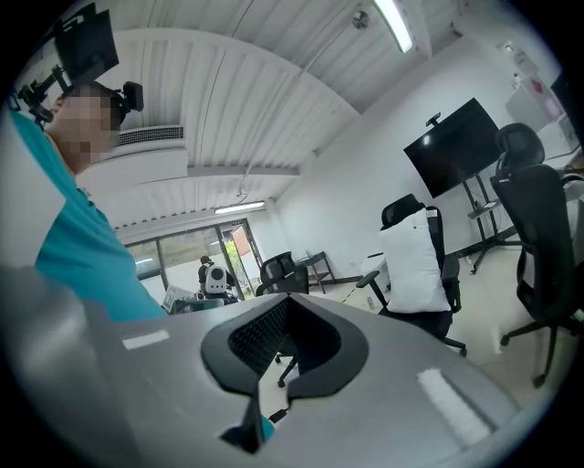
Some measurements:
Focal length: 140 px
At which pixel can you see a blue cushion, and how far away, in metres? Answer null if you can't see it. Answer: null
Can you tell how far the point at (x=276, y=201) is from the camera? Answer: 4.2m.
How far off is the cushion from whoever took this picture? Answer null if you can't see it. Answer: 0.7m.
